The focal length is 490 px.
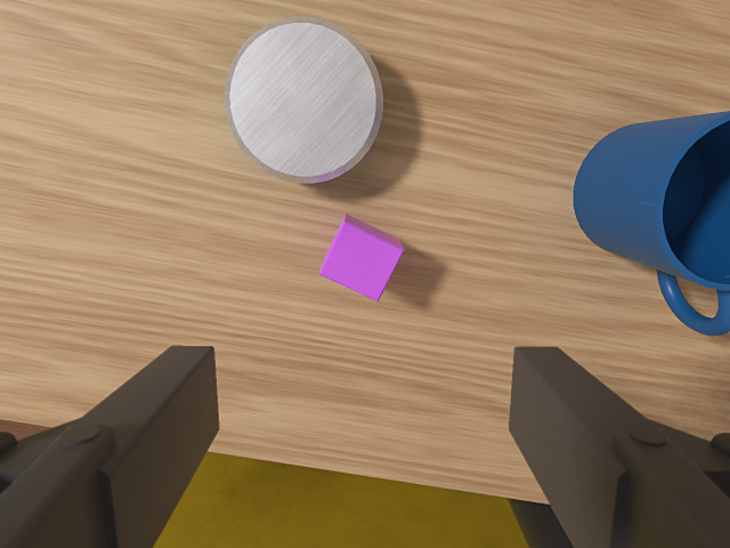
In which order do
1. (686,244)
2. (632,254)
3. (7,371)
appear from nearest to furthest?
(632,254)
(686,244)
(7,371)

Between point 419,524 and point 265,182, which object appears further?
point 419,524

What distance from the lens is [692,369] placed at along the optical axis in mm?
336

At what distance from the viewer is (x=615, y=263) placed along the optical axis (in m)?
0.318

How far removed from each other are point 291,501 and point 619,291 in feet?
2.237

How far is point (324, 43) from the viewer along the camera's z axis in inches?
9.96

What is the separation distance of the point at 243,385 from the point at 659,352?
28.3cm

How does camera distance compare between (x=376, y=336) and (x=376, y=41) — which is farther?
(x=376, y=336)

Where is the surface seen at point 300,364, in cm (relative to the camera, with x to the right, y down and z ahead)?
(-4.3, 6.1, 33.0)

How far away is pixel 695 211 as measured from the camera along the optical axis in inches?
12.11

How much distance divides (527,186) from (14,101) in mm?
312

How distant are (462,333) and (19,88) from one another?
1.010 feet

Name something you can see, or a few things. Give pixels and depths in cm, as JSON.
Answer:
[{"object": "can", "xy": [303, 99], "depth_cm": 25.9}, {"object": "mug", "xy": [691, 206], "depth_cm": 30.7}, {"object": "block", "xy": [362, 258], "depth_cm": 27.2}]

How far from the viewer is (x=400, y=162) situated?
0.301m

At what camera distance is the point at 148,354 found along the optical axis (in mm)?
326

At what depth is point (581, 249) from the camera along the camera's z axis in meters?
0.316

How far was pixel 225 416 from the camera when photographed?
0.337m

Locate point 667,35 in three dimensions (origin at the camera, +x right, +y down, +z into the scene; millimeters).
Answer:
(177, -139, 288)
